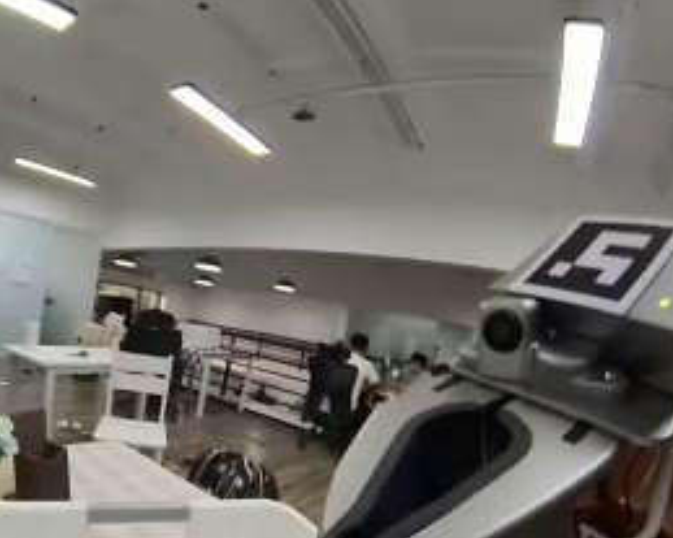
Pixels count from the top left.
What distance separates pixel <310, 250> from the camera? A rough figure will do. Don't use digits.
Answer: fifteen feet
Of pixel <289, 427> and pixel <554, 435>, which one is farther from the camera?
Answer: pixel <289, 427>
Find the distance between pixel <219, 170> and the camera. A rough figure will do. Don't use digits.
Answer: seventeen feet
